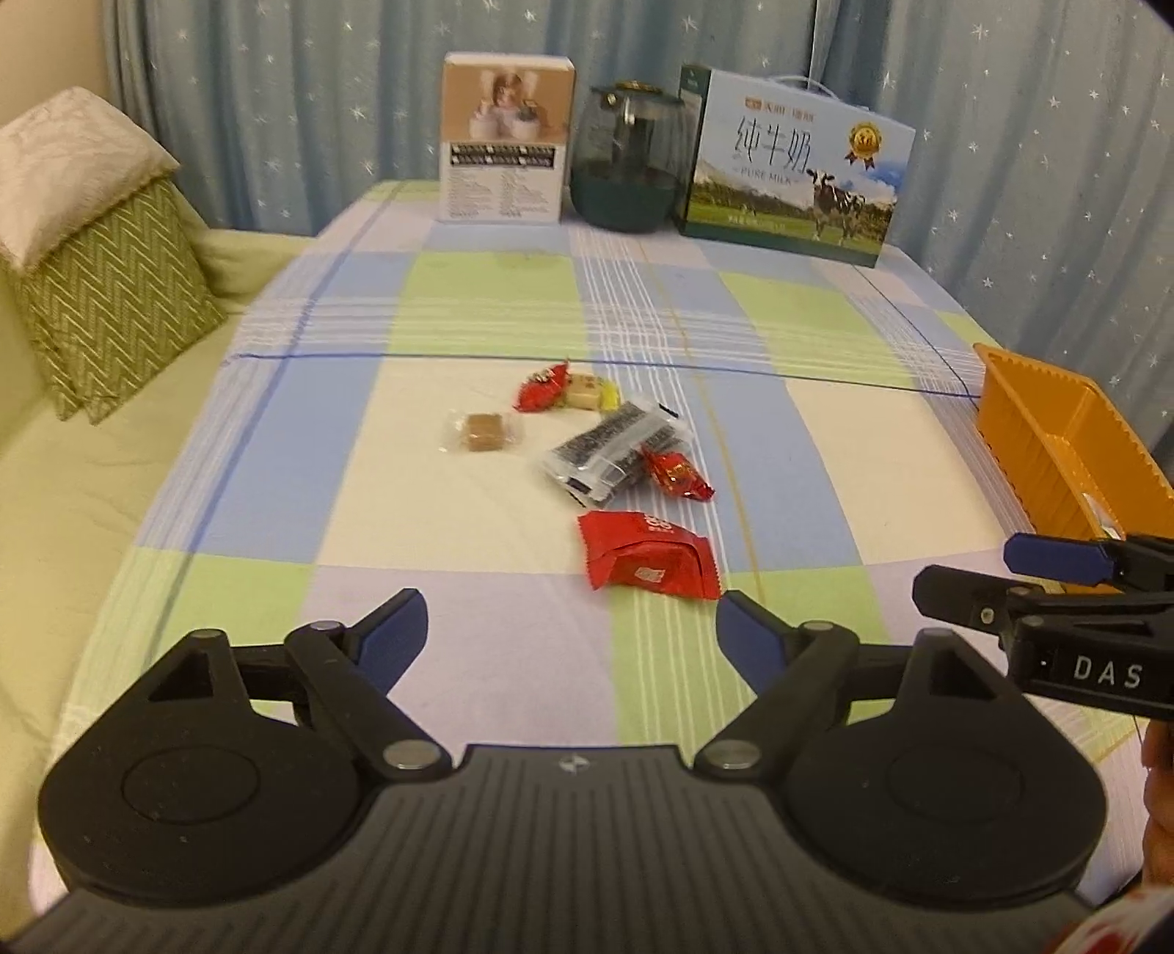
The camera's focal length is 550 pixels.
The direct distance between the milk carton box located at 796,162 and the flat red packet located at 645,558 works out to 519 millimeters.
Between the checked tablecloth located at 454,309 and the orange tray located at 1028,418, the distance is 452 millimeters.
The width across the flat red packet located at 645,558 works out to 34 millimeters.
As for the product box located at 505,139 and the orange tray located at 1028,418, the farther away is the product box.
Comparing the flat red packet located at 645,558 and the checked tablecloth located at 454,309, the smaller distance from the camera belongs to the flat red packet.
From the look of it, the red candy located at 677,474 is 282 millimeters from the camera.
The span of the flat red packet located at 645,558 along its longest direction is 65 millimeters.
For the milk carton box located at 796,162 versus the yellow-wrapped sweet located at 587,388, the deeper object is the milk carton box.
